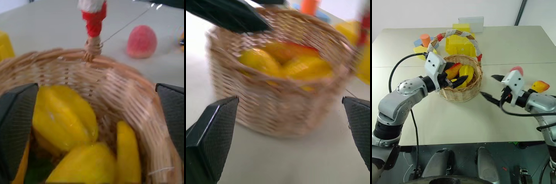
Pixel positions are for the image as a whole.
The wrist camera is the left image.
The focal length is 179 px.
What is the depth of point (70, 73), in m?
0.227
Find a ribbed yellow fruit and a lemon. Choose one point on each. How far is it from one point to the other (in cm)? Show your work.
Ribbed yellow fruit: pixel (66, 118), depth: about 18.6 cm
Lemon: pixel (81, 166), depth: about 15.0 cm
Gap across the image: about 3.6 cm
Depth gap = 18.6 - 15.0 = 3.6 cm
Distance = sqrt(gap across the image^2 + depth gap^2) = sqrt(3.6^2 + 3.6^2) = 5.1 cm
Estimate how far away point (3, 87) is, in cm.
20.0
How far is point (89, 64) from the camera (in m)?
0.207
